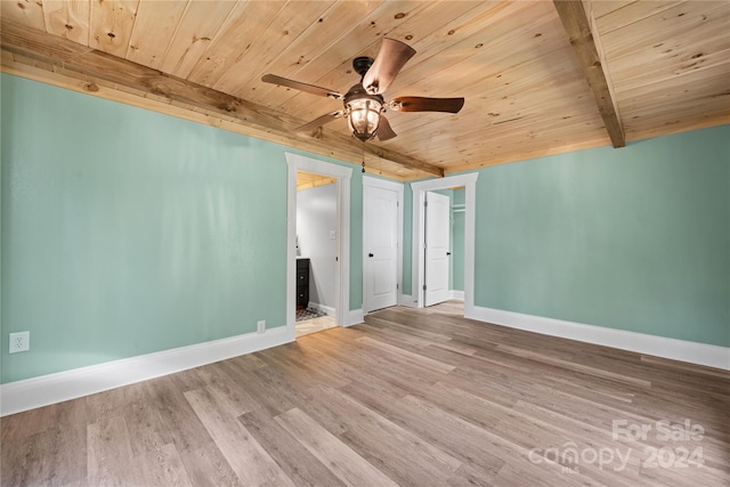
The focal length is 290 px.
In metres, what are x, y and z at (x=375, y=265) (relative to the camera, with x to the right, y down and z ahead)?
(0.18, 0.37, 5.01)

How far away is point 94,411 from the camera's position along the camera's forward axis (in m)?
2.01

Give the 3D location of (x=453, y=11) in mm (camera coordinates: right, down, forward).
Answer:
(466, -1221, 1552)

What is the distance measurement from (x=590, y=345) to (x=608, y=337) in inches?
8.2

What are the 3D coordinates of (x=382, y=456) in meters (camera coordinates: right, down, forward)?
(0.10, 1.17, 1.62)

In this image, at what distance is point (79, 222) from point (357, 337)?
2803 mm

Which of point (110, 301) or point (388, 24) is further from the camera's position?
point (110, 301)

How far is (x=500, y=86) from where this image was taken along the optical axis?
2.29m

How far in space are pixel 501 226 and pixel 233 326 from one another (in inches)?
145

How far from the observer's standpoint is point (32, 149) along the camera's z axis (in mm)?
2041

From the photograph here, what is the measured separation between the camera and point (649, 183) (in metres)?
3.16

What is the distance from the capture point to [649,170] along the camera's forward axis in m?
3.15

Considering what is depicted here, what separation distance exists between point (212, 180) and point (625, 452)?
364cm

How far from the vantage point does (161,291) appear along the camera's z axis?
2.56 metres

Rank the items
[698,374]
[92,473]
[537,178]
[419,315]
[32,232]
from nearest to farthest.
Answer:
[92,473] → [32,232] → [698,374] → [537,178] → [419,315]

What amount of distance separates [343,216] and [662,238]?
3545 millimetres

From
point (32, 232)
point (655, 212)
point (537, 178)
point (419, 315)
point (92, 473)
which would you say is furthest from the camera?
point (419, 315)

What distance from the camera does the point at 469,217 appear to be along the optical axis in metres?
4.51

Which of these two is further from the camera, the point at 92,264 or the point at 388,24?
the point at 92,264

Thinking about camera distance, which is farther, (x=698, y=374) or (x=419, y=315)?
(x=419, y=315)

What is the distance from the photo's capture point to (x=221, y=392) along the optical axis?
2268mm

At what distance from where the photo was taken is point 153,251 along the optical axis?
8.27 feet

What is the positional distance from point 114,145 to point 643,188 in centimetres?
509
